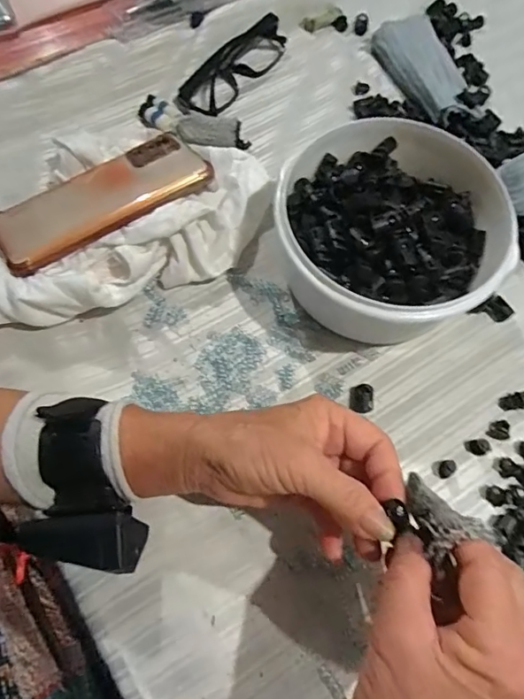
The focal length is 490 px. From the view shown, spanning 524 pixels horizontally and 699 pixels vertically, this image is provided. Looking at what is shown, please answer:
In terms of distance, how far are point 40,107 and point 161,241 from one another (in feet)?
0.739

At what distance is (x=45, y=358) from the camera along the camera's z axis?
1.159 feet

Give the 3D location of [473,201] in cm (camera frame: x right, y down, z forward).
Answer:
(15.9, -11.1, 37.1)

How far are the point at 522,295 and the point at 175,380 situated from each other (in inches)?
11.21

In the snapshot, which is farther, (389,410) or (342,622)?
(389,410)

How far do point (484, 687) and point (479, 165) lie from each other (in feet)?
1.073

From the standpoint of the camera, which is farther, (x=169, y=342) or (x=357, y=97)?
(x=357, y=97)

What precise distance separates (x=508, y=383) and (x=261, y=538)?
21.4 cm

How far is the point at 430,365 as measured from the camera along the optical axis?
0.371 m

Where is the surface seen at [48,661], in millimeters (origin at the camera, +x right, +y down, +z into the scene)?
(-146, 214, 336)

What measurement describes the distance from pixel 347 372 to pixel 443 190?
154 millimetres

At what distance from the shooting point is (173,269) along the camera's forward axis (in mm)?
371

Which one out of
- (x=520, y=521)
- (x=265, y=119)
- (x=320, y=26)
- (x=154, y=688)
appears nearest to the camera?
(x=154, y=688)

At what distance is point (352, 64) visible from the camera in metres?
0.509

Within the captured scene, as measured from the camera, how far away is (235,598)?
30.1 centimetres

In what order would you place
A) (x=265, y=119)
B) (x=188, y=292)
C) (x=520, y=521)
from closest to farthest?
(x=520, y=521) → (x=188, y=292) → (x=265, y=119)

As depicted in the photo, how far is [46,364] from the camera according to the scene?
0.352m

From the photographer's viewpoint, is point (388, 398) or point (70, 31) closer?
point (388, 398)

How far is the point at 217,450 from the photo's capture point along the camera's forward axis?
0.263m

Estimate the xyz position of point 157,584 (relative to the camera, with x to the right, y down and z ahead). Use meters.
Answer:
(-0.064, 0.143, 0.299)

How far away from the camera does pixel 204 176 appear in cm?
38.0

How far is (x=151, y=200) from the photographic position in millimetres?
373

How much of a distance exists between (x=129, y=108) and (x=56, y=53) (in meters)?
0.138
